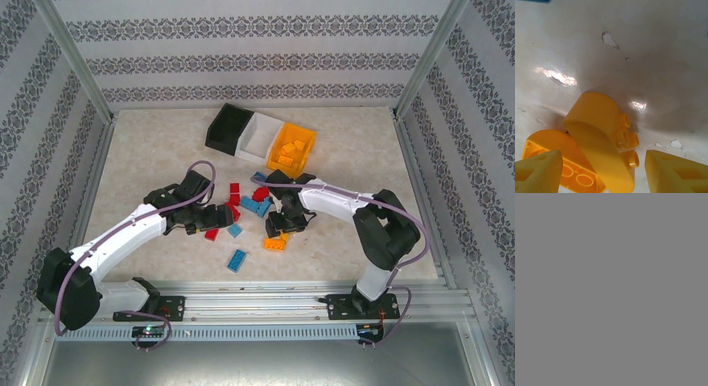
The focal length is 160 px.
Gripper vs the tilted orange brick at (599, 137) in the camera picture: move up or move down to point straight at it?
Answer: up
